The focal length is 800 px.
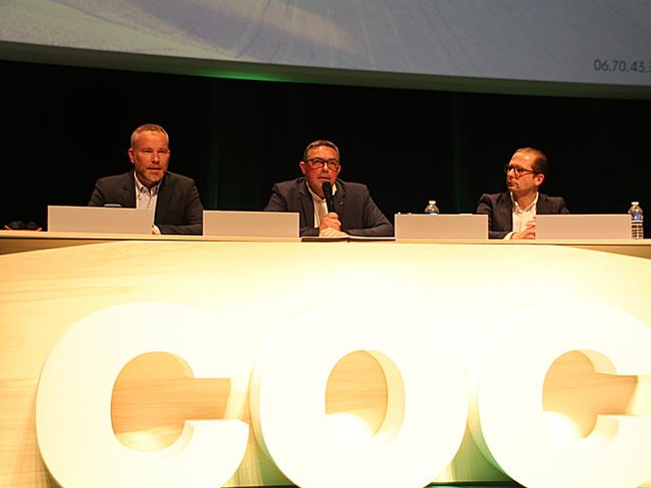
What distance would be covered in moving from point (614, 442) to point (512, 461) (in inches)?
14.2

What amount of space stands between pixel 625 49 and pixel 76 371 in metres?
3.43

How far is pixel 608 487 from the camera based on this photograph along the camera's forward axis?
2446 millimetres

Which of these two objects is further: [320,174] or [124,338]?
[320,174]

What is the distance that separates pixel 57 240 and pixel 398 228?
3.59ft

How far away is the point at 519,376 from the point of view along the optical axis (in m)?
2.43

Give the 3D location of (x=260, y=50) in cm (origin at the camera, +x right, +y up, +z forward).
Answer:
(-33, 98, 404)

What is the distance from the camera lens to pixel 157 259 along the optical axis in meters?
2.47

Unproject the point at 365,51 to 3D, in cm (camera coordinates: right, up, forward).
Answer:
(21, 100, 416)

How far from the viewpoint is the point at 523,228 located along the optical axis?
3991 mm

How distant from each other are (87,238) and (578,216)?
1.61m

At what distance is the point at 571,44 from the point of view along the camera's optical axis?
4320mm

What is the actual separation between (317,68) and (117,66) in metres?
1.00

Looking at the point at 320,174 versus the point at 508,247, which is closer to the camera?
the point at 508,247

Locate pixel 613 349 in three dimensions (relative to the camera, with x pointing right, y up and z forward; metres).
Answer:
(0.91, -0.34, 2.51)

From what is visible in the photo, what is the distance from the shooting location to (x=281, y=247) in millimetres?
2566

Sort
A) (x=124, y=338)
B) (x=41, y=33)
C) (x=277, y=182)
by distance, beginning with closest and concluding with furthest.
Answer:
(x=124, y=338) < (x=41, y=33) < (x=277, y=182)

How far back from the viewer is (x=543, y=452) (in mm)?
2404

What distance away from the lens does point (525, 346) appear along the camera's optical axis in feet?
8.01

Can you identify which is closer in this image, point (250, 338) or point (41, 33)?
point (250, 338)

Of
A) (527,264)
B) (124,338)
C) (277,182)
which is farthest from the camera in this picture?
(277,182)

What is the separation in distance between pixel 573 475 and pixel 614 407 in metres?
0.36

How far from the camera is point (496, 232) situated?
4002 millimetres
